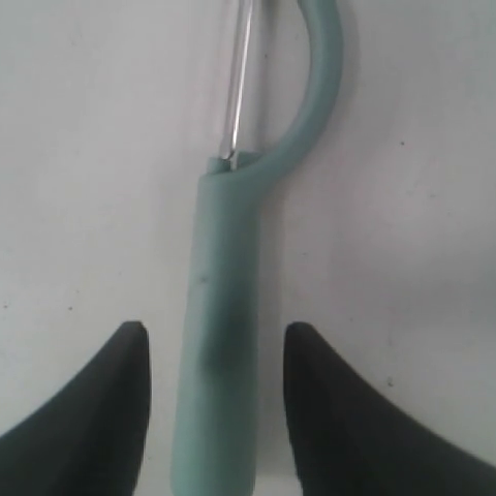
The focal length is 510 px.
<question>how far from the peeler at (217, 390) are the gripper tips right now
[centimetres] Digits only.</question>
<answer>2.2</answer>
